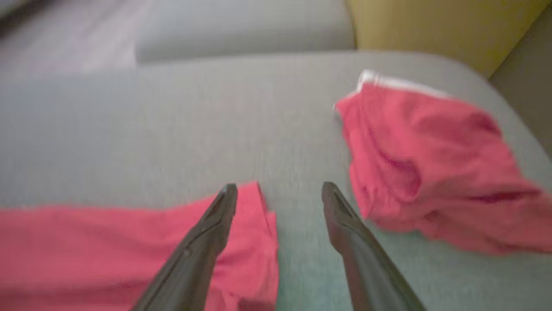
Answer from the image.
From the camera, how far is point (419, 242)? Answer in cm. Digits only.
17.3
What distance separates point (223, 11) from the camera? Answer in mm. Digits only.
492
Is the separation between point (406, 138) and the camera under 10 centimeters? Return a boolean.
false
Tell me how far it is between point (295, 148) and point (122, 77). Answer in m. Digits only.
0.305
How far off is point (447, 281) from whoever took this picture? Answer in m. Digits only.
0.159
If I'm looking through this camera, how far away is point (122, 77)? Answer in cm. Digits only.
32.5
